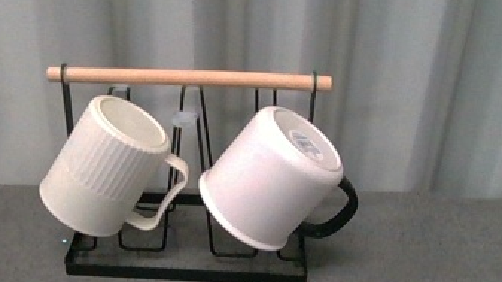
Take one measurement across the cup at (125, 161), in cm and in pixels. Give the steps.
Real size: about 11.4 cm
Edge pixels: (82, 232), (153, 118)
Size in pixels = sqrt((153 - 82)^2 + (232 - 118)^2) = 134 px
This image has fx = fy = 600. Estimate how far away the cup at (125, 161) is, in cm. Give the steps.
Distance = focal length * real size / size in pixels = 600 * 11.4 / 134 = 51.0 cm
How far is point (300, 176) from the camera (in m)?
0.45
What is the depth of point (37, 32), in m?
0.61
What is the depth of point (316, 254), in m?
0.59
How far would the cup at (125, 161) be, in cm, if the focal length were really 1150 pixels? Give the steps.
Distance = focal length * real size / size in pixels = 1150 * 11.4 / 134 = 97.8 cm
